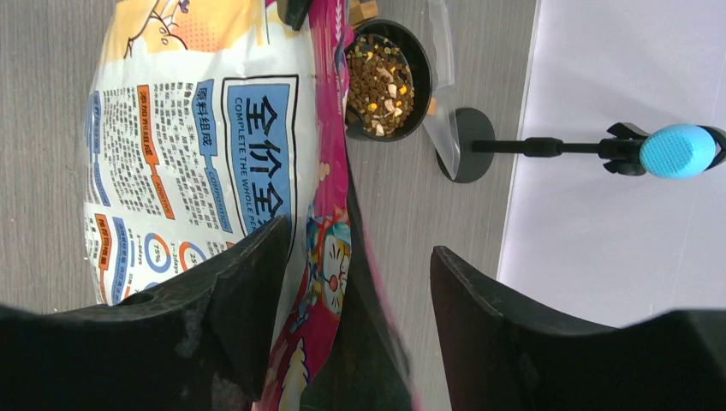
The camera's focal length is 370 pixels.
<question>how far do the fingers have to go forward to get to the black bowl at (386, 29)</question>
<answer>33 cm</answer>
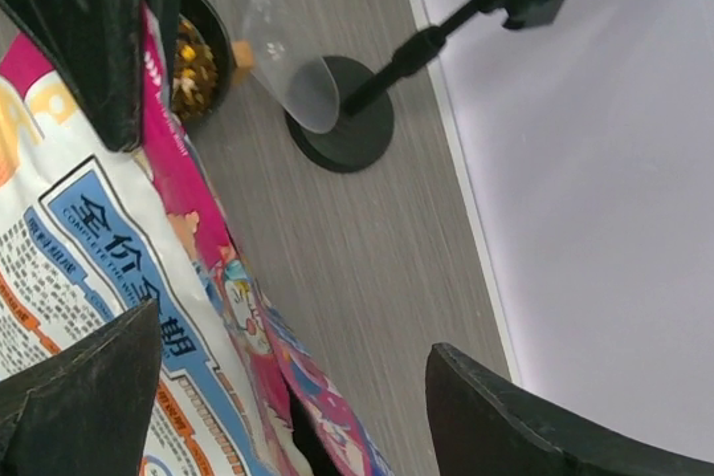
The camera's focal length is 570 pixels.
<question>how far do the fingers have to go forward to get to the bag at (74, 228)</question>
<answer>5 cm</answer>
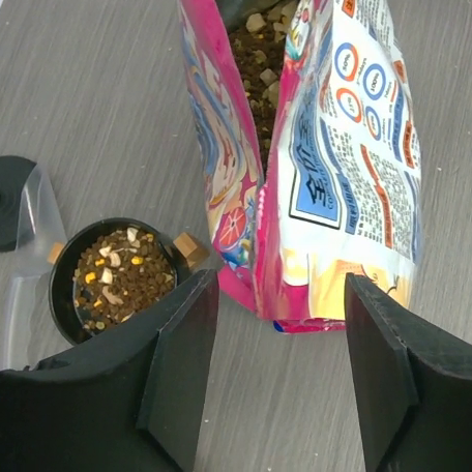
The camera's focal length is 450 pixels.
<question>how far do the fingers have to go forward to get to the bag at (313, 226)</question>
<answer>5 cm</answer>
